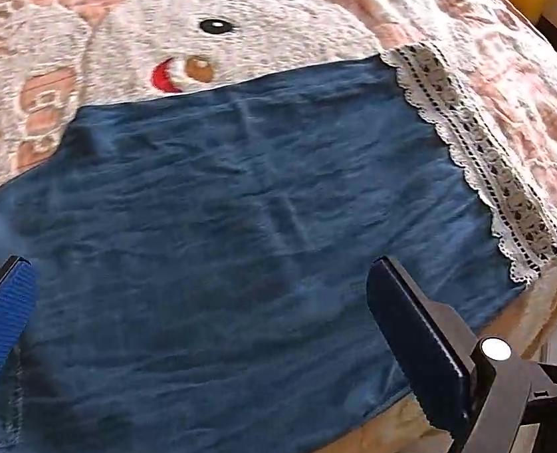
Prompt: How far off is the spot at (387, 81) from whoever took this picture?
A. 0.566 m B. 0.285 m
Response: B

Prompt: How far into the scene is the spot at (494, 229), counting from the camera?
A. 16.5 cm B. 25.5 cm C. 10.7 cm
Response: B

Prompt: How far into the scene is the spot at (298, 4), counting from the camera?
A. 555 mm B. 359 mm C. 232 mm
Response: B

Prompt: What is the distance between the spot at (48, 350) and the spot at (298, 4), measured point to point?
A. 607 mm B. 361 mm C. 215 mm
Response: B

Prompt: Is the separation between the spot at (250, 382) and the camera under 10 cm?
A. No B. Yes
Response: A

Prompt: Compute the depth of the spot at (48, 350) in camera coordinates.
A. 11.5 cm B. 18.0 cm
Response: B

